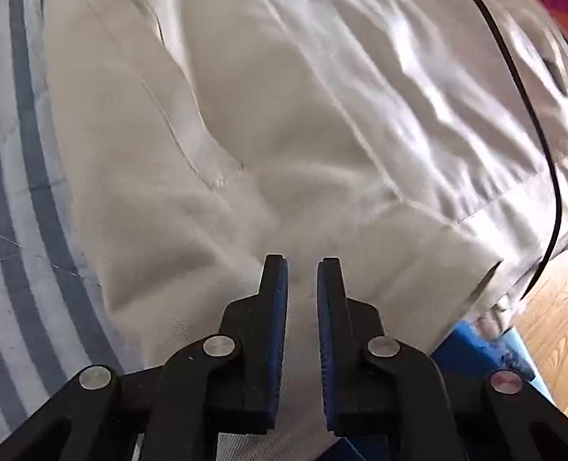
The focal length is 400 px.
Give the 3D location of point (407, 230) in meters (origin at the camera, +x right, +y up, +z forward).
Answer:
(0.052, -0.001, 0.164)

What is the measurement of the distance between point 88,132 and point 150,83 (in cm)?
3.6

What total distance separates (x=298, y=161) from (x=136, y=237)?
7.9 cm

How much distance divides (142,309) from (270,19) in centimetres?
17.7

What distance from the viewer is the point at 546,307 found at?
671 millimetres

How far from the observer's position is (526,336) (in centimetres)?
62.5

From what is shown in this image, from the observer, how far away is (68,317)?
13.9 cm

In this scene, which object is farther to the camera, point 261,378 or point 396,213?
point 396,213

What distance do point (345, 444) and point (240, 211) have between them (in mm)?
99

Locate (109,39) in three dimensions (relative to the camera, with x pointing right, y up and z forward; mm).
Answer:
(-86, 89, 166)

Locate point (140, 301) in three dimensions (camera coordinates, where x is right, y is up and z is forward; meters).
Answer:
(-0.050, -0.026, 0.134)

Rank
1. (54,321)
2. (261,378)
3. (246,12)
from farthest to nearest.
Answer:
(246,12) → (54,321) → (261,378)

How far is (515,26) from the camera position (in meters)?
0.309

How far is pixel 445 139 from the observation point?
0.235 m

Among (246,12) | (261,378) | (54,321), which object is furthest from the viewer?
(246,12)

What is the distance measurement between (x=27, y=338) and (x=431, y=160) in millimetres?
220

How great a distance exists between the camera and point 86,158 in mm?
147

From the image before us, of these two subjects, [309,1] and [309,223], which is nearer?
[309,223]

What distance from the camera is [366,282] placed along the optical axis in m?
0.153

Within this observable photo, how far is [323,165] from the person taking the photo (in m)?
0.182

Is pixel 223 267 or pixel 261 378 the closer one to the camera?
pixel 261 378

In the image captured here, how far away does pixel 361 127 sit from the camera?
0.694 feet

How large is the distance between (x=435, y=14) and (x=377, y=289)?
269mm
